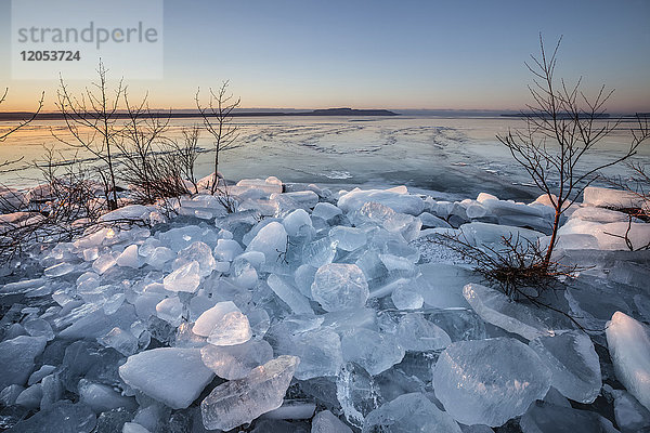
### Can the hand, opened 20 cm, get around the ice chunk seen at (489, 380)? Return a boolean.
false

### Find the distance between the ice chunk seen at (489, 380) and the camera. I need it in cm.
131.8

